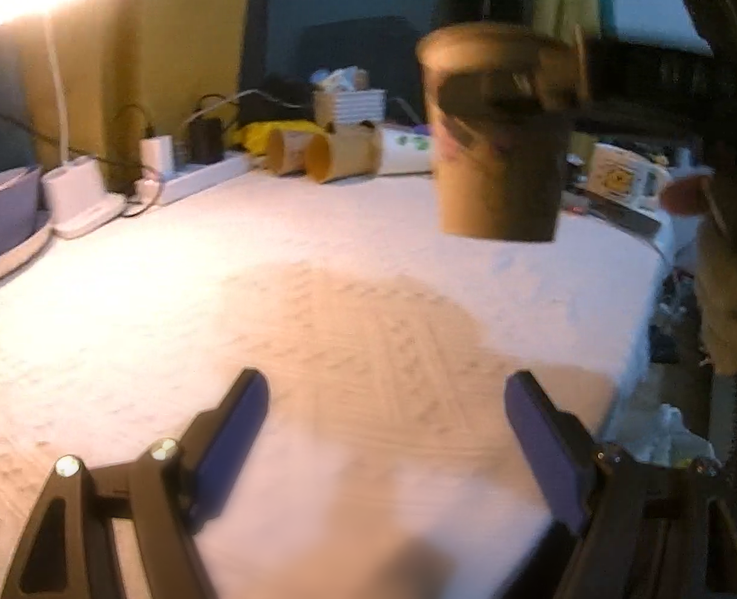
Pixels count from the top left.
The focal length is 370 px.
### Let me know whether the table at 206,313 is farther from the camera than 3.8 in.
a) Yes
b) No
a

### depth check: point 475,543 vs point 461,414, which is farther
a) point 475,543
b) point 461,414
b

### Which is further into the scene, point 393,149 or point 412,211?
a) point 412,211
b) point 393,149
b

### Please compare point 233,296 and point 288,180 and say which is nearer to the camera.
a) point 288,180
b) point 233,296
b

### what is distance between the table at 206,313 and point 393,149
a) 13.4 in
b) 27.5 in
a

